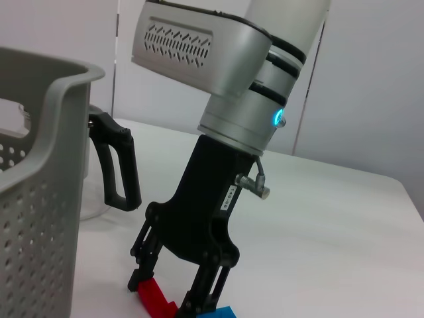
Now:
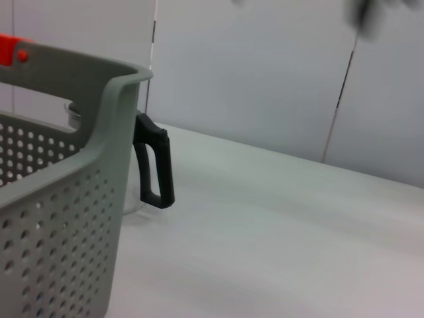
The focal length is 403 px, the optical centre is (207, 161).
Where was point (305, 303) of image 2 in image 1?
[276, 303]
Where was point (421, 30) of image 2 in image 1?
[386, 20]
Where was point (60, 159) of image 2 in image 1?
[11, 166]
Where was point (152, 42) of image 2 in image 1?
[116, 35]
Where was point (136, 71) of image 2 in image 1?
[87, 69]
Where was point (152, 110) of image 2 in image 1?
[118, 106]
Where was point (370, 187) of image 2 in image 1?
[340, 178]
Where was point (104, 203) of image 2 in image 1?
[54, 216]
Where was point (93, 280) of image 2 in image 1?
[47, 297]
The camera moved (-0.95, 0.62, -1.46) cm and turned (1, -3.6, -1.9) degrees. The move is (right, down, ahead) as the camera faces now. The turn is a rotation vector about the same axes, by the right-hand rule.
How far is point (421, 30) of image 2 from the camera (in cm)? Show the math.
Same point in image 1: (386, 20)
Lens distortion: small
Without the rotation = (386, 20) rotated by (-1, 3.6, 1.9) degrees = (421, 30)
Shift in x = 421 - 421 = 0 px, too small to triangulate
Estimated depth ≈ 71.4 cm
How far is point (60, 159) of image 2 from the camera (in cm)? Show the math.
Same point in image 1: (11, 166)
Lens distortion: small
Without the rotation = (11, 166) rotated by (-1, 3.6, 1.9) degrees = (41, 167)
Shift in x = 41 - 60 = -19 px
Pixels from centre = 41 - 207 = -166 px
Depth = (focal length · move right - pixels from centre · move ahead) / shift = (403 · (-0.95) - (-166) · (-1.46)) / (-19) = (-382.85 - 242.36) / (-19) = -625.21 / (-19) = 32.9 cm
